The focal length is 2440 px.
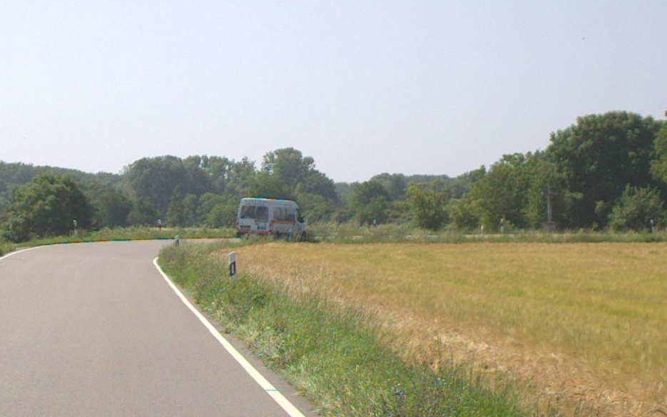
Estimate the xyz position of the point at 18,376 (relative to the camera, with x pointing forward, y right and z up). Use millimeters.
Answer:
(24291, -3155, -1677)

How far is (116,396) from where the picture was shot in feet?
70.6

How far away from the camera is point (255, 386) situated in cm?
2389

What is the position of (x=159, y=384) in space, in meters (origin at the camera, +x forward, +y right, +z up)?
(23.47, -1.68, -1.69)

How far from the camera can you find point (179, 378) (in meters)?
24.8

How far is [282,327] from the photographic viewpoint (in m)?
31.2

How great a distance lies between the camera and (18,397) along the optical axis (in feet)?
69.5

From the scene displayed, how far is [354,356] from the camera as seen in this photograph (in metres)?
23.7

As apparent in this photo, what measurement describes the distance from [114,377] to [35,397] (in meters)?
3.29

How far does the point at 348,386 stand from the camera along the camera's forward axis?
71.5 feet

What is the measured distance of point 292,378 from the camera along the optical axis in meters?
25.1

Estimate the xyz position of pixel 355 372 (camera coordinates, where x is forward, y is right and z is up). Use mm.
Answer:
(22494, 200, -1500)

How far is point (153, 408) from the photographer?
805 inches
